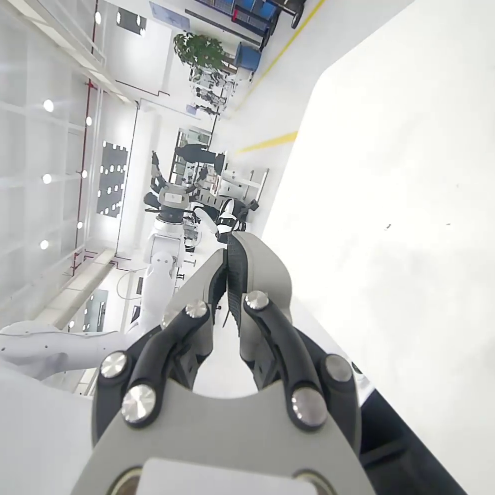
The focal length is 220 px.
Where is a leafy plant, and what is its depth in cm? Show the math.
Position in the image: (194, 50)
Endpoints: (174, 46), (226, 56)
Size in pixels = sqrt((226 - 174)^2 + (56 - 46)^2) = 53 px
Actual size ≈ 108.4 cm
Distance = focal length * actual size / size in pixels = 220 * 108.4 / 53 = 450.0 cm
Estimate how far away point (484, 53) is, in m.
0.264
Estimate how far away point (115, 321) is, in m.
6.991
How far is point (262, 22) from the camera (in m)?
3.796
